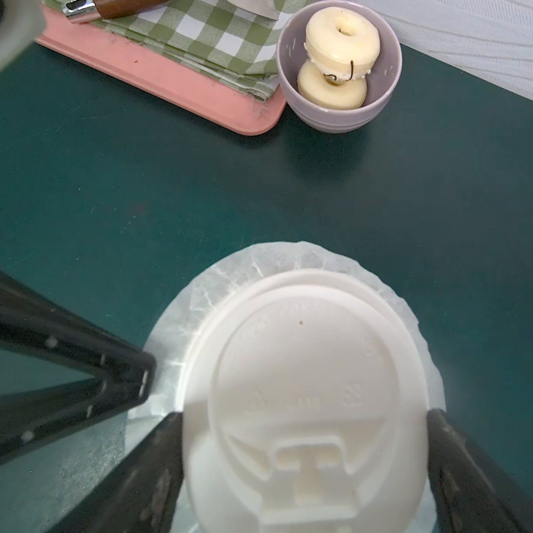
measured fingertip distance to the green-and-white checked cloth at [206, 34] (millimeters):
407
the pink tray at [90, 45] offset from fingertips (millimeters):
left: 237 / up: 144 / forward: 347
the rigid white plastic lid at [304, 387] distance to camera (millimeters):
102
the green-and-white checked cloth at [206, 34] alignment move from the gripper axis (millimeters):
left: 106 / up: 155
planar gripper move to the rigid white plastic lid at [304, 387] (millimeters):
right: 3 / up: 7
